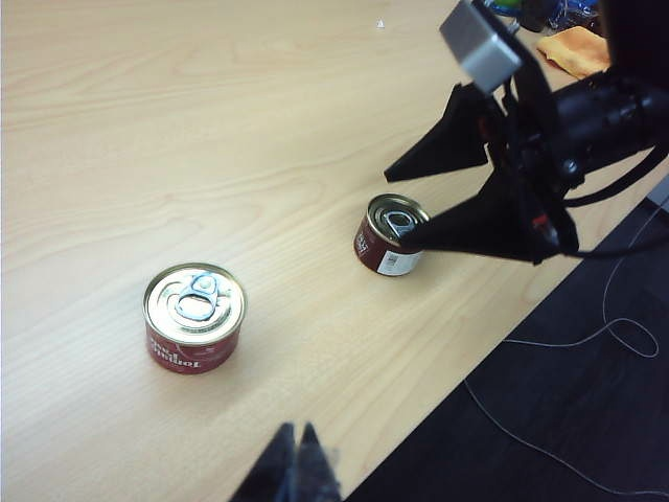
<question>What depth does the camera see the orange cloth at? Report lengths in millimetres.</question>
<answer>Around 757mm.</answer>
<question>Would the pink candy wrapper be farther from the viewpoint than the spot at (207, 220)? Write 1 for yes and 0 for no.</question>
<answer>I can't tell, because I don't see any pink candy wrapper.</answer>
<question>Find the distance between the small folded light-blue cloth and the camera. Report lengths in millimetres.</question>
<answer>I don't see the small folded light-blue cloth anywhere in the frame.</answer>
